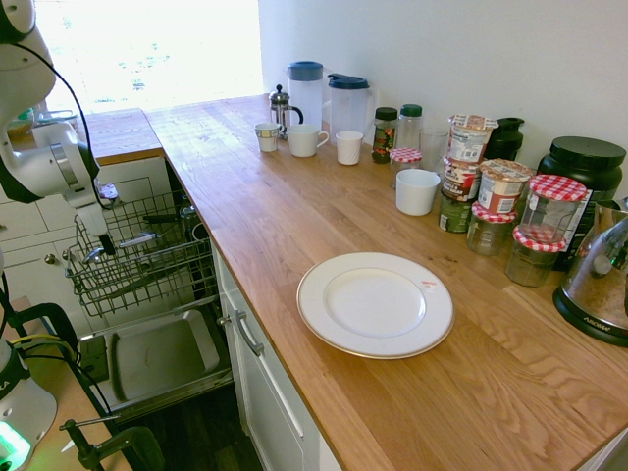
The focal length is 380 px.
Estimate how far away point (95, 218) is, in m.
0.89
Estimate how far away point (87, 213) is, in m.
0.88
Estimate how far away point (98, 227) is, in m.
0.90
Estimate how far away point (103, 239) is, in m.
0.99
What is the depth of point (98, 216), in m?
0.89
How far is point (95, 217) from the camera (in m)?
0.89
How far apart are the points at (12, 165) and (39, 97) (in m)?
0.17
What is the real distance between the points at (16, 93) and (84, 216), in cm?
32.1
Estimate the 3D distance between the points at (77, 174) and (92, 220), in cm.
13.1
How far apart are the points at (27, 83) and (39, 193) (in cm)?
24.6
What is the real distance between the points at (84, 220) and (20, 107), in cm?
29.9
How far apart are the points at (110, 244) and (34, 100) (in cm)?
45.0
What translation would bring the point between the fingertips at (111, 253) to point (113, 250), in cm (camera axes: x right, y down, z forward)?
1.2, -0.9, -1.2
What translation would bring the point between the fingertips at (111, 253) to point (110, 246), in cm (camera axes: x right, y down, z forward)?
1.0, -1.9, -2.3
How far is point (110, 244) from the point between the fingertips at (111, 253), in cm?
3.8
